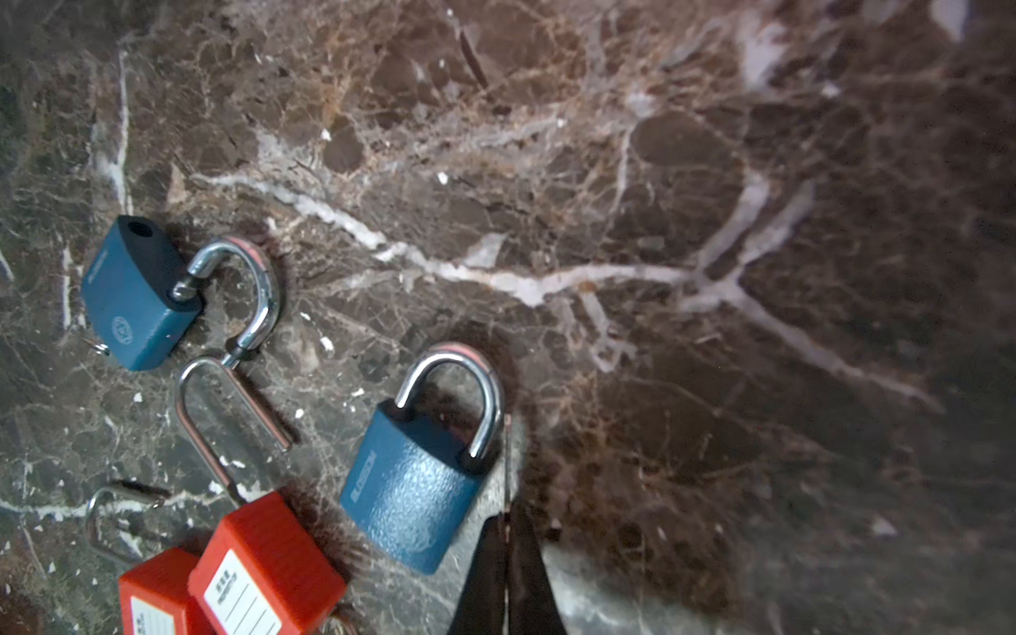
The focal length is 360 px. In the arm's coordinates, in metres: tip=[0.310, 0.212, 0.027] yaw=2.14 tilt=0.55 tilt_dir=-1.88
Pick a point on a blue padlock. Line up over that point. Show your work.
Blue padlock: at (414, 481)
Where the gripper would land: (515, 504)
Gap right in the picture ≈ -0.025 m
Gap up in the picture ≈ 0.010 m
Picture right, in the arm's axes = (cos(yaw), sin(yaw)) = (cos(2.14), sin(2.14)) = (-0.539, 0.842)
Picture up, in the arm's axes = (-sin(yaw), cos(yaw)) = (-0.842, -0.539)
Move = gap right * picture right + gap up * picture up = -0.025 * (-0.539, 0.842) + 0.010 * (-0.842, -0.539) = (0.005, -0.026) m
Goal = tip + move = (0.310, 0.212) + (0.005, -0.026) = (0.315, 0.186) m
Distance to move = sqrt(0.005^2 + (-0.026)^2) = 0.026 m
Lined up already (within 0.02 m)? 0.026 >= 0.02, so no
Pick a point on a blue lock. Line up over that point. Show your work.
Blue lock: at (139, 320)
Where the gripper would land: (515, 504)
Gap right in the picture ≈ -0.144 m
Gap up in the picture ≈ 0.051 m
Picture right, in the arm's axes = (cos(yaw), sin(yaw)) = (cos(2.14), sin(2.14)) = (-0.539, 0.842)
Picture up, in the arm's axes = (-sin(yaw), cos(yaw)) = (-0.842, -0.539)
Move = gap right * picture right + gap up * picture up = -0.144 * (-0.539, 0.842) + 0.051 * (-0.842, -0.539) = (0.035, -0.149) m
Goal = tip + move = (0.310, 0.212) + (0.035, -0.149) = (0.345, 0.063) m
Distance to move = sqrt(0.035^2 + (-0.149)^2) = 0.153 m
Lined up already (within 0.02 m)? 0.153 >= 0.02, so no
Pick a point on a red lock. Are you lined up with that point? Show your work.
Red lock: at (266, 585)
Where the gripper would land: (515, 504)
Gap right in the picture ≈ -0.080 m
Gap up in the picture ≈ -0.030 m
Picture right, in the arm's axes = (cos(yaw), sin(yaw)) = (cos(2.14), sin(2.14)) = (-0.539, 0.842)
Picture up, in the arm's axes = (-sin(yaw), cos(yaw)) = (-0.842, -0.539)
Move = gap right * picture right + gap up * picture up = -0.080 * (-0.539, 0.842) + (-0.030) * (-0.842, -0.539) = (0.068, -0.051) m
Goal = tip + move = (0.310, 0.212) + (0.068, -0.051) = (0.378, 0.161) m
Distance to move = sqrt(0.068^2 + (-0.051)^2) = 0.085 m
Lined up (within 0.02 m)? 0.085 >= 0.02, so no
